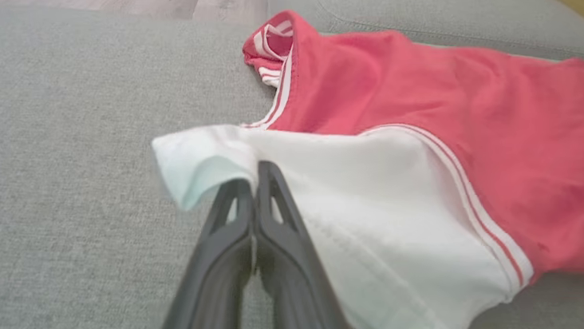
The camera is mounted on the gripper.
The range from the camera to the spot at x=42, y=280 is sixteen centimetres.
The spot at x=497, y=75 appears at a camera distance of twenty-eight centimetres.
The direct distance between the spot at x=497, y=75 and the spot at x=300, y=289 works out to twenty-seven centimetres.
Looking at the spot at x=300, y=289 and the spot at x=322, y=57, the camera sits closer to the spot at x=300, y=289.
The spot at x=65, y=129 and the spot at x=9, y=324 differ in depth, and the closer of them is the spot at x=9, y=324.
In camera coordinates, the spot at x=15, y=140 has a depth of twenty-one centimetres.
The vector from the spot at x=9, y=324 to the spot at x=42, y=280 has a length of two centimetres.
